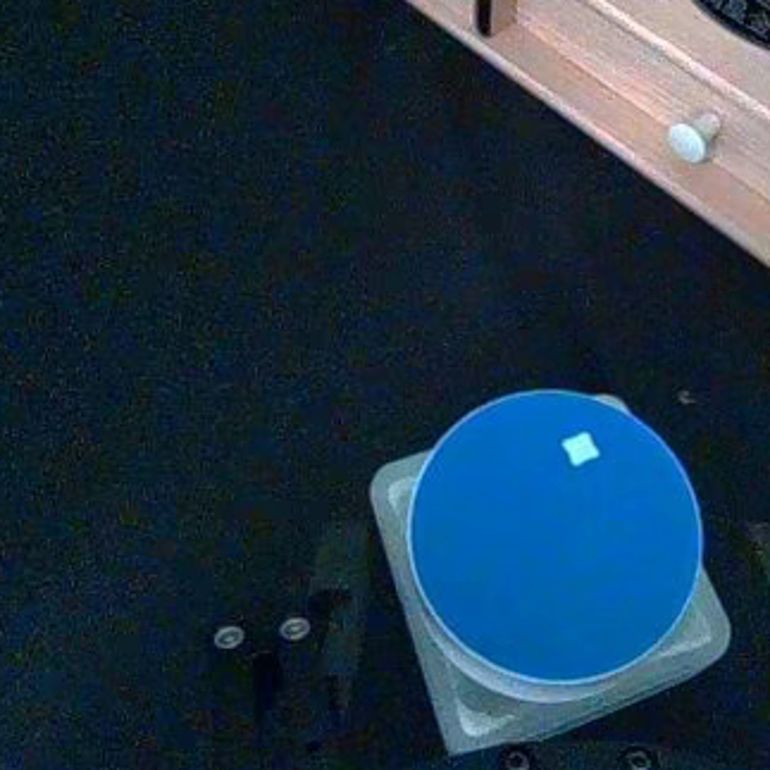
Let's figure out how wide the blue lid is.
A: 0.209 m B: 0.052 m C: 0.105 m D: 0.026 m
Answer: B
